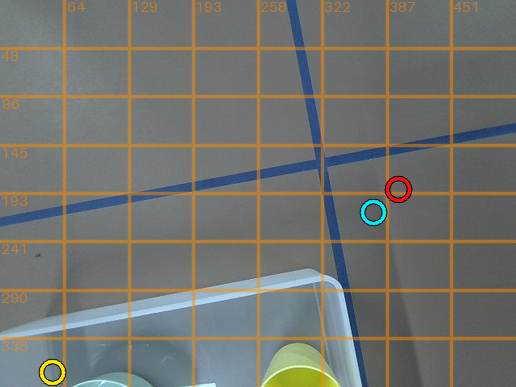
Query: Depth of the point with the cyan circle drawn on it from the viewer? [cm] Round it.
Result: 38cm
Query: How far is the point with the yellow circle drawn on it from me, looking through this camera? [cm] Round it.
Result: 40cm
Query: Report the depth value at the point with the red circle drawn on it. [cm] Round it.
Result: 38cm
